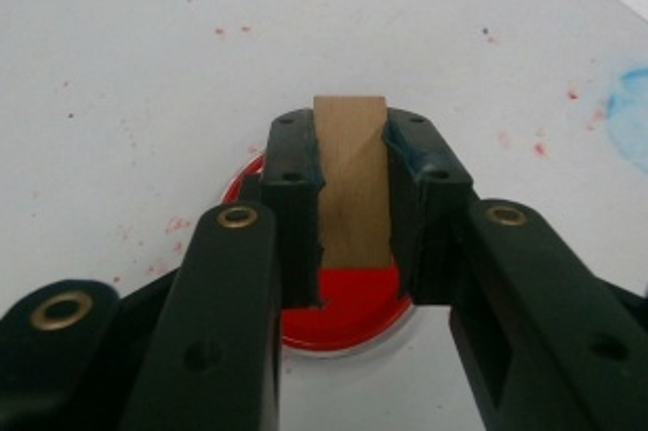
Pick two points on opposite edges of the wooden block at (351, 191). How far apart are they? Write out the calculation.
Real span: about 3.9 cm
Edge pixels: (349, 96), (354, 264)
Span in pixels = sqrt((354 - 349)^2 + (264 - 96)^2) = 168 px
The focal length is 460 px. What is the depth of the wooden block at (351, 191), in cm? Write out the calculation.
Distance = focal length * real span / span in pixels = 460 * 3.9 / 168 = 10.7 cm
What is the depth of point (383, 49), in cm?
20.0
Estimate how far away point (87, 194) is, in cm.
18.3
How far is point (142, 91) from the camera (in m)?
0.198
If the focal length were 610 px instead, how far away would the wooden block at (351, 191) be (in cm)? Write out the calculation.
Distance = focal length * real span / span in pixels = 610 * 3.9 / 168 = 14.2 cm
